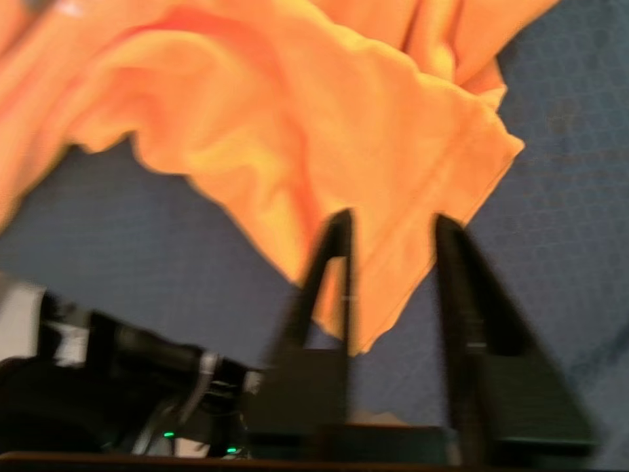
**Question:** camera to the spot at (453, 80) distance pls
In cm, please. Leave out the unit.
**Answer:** 15.6

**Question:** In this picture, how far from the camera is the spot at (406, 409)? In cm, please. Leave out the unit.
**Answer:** 22.6

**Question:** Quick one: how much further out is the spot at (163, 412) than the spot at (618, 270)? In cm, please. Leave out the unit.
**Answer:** 28.3

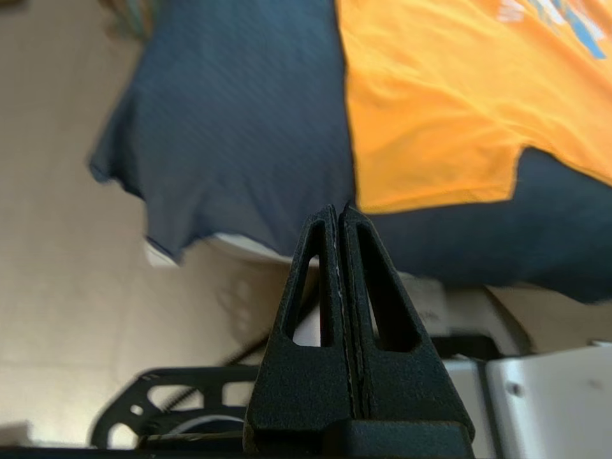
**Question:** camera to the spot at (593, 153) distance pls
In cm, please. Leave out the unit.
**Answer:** 43.0

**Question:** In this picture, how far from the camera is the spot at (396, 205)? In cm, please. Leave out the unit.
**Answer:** 43.2

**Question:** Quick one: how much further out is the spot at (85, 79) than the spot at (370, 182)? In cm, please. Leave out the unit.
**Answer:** 50.7

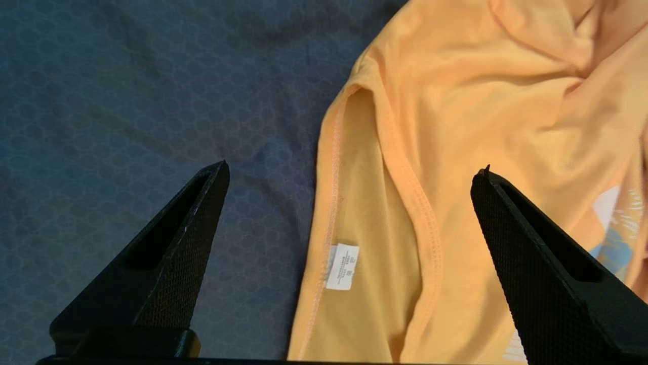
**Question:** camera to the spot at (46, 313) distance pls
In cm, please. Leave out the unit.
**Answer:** 15.8

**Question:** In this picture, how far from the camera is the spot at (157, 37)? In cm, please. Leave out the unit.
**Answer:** 15.8

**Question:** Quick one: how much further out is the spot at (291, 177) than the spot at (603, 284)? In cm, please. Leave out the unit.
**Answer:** 10.8

